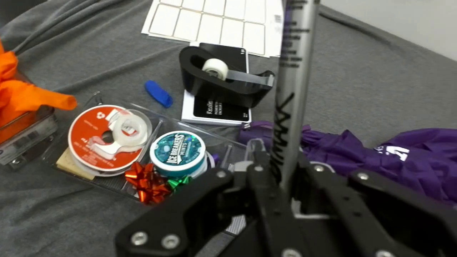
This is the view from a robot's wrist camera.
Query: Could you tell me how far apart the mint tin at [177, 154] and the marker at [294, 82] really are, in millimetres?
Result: Around 271 mm.
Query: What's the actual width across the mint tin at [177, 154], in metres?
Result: Close to 0.076 m.
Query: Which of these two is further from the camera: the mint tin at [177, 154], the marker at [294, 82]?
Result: Probably the mint tin.
